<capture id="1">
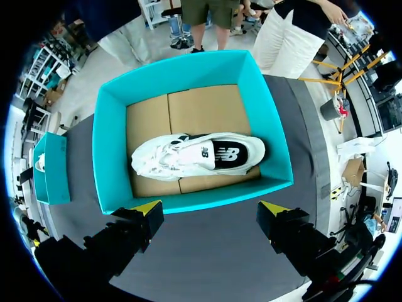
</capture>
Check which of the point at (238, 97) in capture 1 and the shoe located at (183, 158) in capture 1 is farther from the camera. the point at (238, 97) in capture 1
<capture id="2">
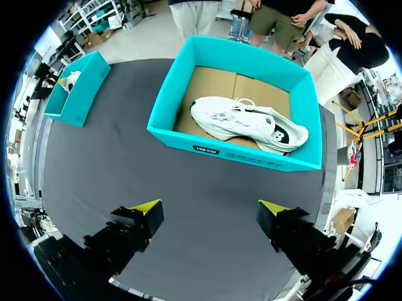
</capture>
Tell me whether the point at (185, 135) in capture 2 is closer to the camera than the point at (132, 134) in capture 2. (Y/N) Y
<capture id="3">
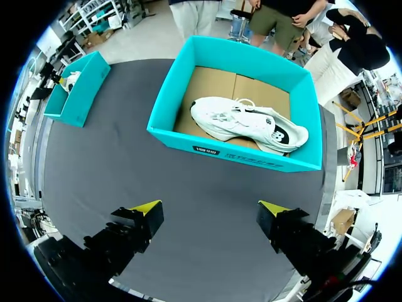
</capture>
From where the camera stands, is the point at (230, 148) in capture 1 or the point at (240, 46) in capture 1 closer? the point at (230, 148) in capture 1
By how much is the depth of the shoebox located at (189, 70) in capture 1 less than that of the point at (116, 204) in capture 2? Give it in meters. 0.050 meters
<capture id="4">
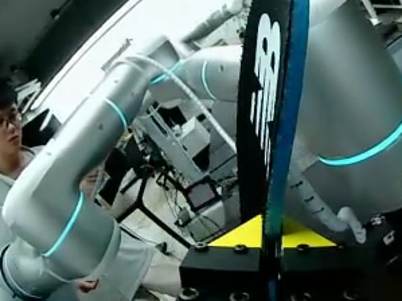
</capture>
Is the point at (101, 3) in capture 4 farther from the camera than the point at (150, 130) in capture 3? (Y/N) Y
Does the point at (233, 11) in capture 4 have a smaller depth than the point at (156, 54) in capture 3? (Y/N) N
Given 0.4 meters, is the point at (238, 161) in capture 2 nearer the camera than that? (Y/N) Y
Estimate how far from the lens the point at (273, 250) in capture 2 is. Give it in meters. 0.318 meters
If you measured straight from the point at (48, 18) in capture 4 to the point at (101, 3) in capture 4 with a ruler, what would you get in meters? 1.080 meters
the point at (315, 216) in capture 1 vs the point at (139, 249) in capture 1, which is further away the point at (315, 216) in capture 1
